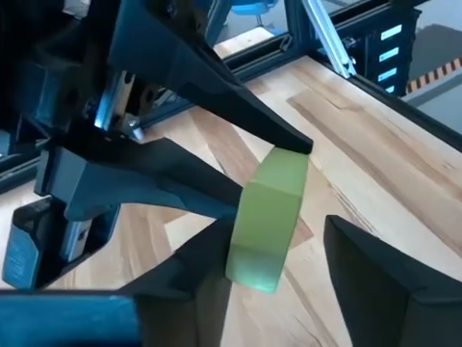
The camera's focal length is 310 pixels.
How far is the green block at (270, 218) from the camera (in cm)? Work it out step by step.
Physical size ≈ 1.7 cm
Edge pixels: (238, 210), (294, 225)
Size in pixels = √((294 − 238)² + (225 − 210)²) = 58 px
Depth = focal length × physical size / size in pixels = 310 × 1.7 / 58 = 9.1 cm
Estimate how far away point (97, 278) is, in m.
0.317
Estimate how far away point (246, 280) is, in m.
0.093
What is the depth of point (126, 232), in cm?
34.9
